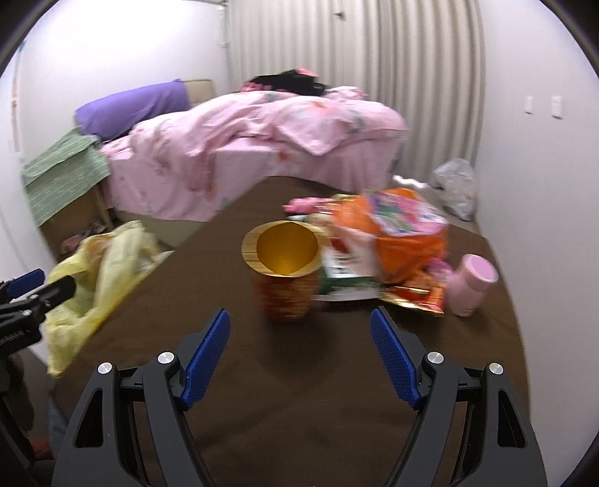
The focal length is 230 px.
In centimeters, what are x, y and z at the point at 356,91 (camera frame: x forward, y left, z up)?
(143.6, -43.5, 124.1)

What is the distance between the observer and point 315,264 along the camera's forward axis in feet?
0.604

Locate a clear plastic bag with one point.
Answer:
(454, 187)

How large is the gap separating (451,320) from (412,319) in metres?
0.060

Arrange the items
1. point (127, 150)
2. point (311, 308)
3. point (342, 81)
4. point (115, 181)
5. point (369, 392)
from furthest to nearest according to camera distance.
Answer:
point (342, 81), point (115, 181), point (127, 150), point (311, 308), point (369, 392)

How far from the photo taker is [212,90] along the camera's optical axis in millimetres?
2029

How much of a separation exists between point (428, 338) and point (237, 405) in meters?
0.208

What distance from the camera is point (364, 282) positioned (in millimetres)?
247

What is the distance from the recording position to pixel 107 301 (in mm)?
206

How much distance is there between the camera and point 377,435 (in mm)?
142

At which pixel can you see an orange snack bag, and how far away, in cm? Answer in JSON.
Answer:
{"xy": [393, 232], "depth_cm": 21.9}

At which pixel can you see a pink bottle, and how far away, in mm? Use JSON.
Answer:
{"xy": [471, 284], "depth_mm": 218}

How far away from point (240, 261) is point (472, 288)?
11.65 inches

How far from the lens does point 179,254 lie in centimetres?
29.9

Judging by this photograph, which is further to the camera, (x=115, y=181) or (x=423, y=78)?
(x=423, y=78)

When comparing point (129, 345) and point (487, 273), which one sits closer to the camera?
point (129, 345)

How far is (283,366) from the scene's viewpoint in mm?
193

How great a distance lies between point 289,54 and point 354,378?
271.2 cm

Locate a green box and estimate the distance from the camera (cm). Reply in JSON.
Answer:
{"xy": [344, 277], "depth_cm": 24.2}

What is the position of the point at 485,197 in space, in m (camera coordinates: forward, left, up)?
(1.194, -1.295, 0.382)

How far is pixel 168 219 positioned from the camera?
3.162 feet
